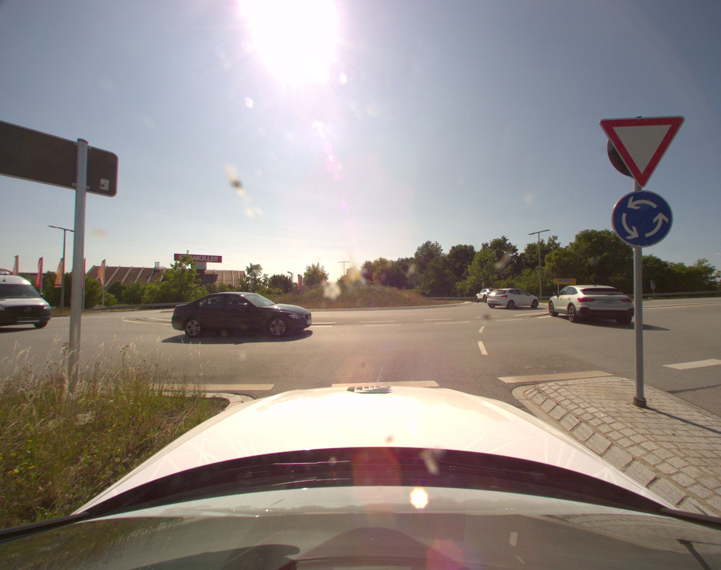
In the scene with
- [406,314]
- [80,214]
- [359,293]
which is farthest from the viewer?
[359,293]

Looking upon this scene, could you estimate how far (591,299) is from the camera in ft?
33.7

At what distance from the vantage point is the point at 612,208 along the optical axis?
2896 mm

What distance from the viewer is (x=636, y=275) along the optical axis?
45472 mm

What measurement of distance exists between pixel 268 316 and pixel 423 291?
152 feet

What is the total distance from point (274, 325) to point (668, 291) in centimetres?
6378

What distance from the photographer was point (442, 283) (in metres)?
53.9

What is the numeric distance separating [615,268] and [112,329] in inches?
2737

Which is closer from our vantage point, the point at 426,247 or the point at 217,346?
the point at 217,346

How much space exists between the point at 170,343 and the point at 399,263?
7058 cm

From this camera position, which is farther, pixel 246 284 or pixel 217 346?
pixel 246 284

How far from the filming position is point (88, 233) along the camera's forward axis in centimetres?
291

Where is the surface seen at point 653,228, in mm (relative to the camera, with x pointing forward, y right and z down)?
(2880, 3072, -576)

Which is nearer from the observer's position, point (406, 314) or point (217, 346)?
point (217, 346)

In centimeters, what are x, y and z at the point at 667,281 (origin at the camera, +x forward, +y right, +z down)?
(4447, 4982, -31)

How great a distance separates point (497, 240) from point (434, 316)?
5729 centimetres

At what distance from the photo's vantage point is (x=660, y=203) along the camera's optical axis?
2.86m

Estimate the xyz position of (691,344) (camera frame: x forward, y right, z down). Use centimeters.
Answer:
(662, 800, 148)

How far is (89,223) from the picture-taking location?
2.94 m

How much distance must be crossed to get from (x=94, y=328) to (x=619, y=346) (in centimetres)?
1876

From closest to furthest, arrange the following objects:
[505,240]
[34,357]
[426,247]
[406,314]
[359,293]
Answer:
[34,357] → [406,314] → [359,293] → [505,240] → [426,247]

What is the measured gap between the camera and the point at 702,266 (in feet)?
151

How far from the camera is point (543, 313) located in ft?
48.3
